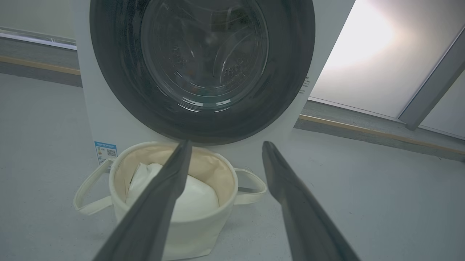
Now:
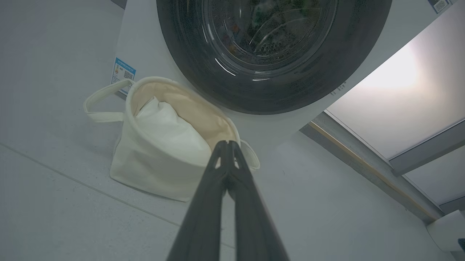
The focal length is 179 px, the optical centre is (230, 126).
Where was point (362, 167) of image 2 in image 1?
[375, 137]
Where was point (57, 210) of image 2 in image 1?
out of view
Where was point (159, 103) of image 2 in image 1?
[147, 167]
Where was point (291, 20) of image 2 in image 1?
[232, 45]
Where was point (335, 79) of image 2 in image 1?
[296, 78]
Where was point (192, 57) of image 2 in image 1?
[158, 114]
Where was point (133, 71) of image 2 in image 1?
[114, 146]
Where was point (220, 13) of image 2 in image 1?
[168, 65]
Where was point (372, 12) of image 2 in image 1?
[298, 8]
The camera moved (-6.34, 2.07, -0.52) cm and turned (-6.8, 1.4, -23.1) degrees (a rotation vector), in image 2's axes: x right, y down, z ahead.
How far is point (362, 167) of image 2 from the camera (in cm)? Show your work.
Same point in image 1: (375, 137)
Lens distortion: too large to triangulate
Depth by eye ~ 144.2 cm
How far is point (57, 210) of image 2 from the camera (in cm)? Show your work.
Same point in image 1: out of view, so can't triangulate
Depth by eye ~ 36.8 cm
